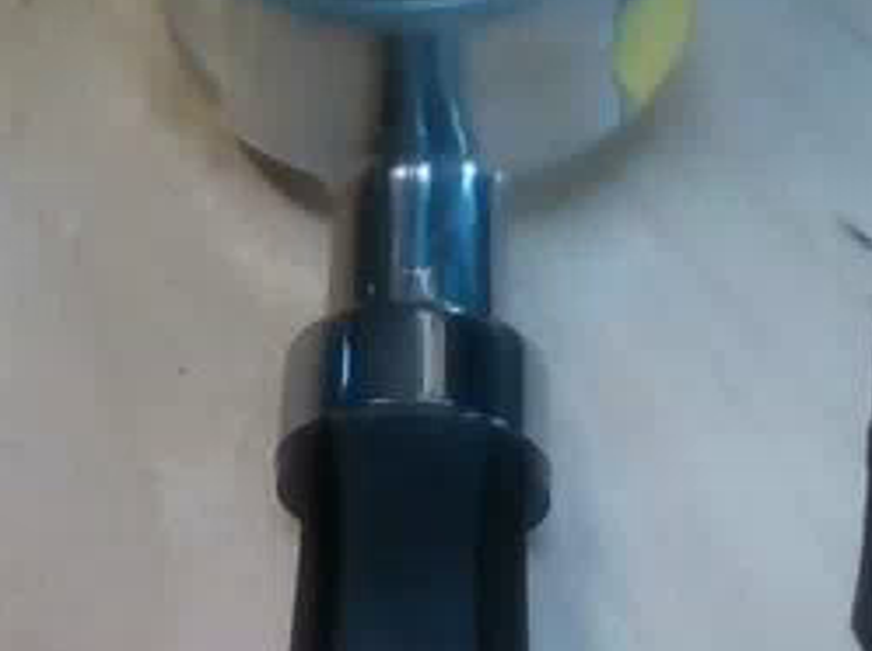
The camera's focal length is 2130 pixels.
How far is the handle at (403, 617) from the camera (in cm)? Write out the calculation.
Physical size ~ 1.9 cm
Opposite edges: (296, 616), (523, 620)
Apparent size = sqrt((523 - 296)**2 + (620 - 616)**2) = 227 px
Depth = focal length * physical size / apparent size = 2130 * 1.9 / 227 = 17.8 cm
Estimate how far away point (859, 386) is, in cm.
22.6
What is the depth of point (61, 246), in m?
0.233
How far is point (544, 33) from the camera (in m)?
0.206
